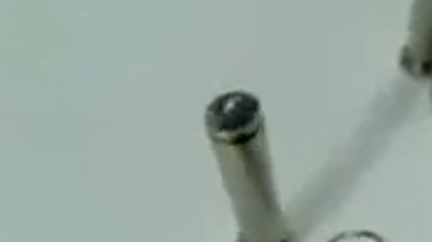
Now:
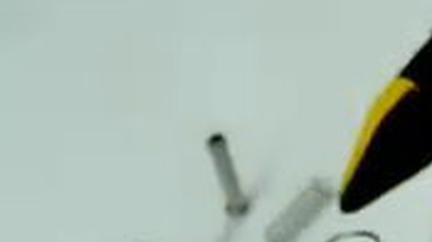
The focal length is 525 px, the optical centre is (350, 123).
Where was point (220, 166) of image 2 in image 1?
out of view
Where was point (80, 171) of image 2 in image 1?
out of view
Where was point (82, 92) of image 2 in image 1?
out of view
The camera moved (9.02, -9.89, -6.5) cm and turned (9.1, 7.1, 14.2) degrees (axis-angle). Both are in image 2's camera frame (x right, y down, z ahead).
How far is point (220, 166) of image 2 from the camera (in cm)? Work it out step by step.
Same point in image 1: out of view, so can't triangulate
Depth by eye ≈ 28.3 cm
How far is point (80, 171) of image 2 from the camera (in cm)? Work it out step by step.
Same point in image 1: out of view, so can't triangulate
Depth by eye ≈ 34.6 cm
